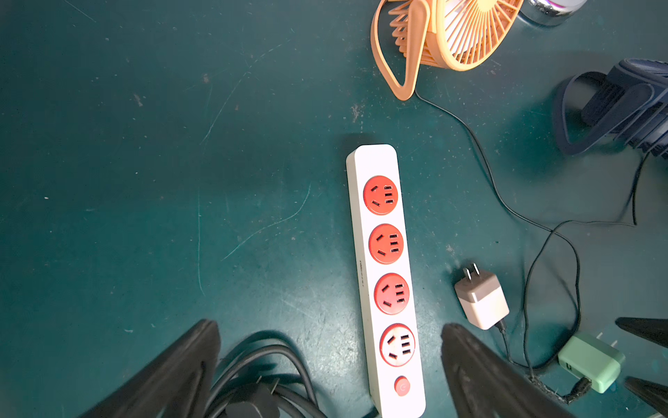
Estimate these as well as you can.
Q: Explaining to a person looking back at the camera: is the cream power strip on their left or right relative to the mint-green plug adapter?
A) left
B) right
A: B) right
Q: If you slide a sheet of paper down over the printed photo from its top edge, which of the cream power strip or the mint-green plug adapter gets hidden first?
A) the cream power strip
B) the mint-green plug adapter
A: A) the cream power strip
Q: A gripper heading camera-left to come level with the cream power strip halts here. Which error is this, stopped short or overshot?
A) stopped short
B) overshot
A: B) overshot
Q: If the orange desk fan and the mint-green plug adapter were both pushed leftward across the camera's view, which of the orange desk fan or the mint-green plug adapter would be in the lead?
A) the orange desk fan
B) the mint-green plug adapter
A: A) the orange desk fan
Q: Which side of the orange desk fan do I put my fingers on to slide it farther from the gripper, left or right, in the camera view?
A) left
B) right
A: A) left
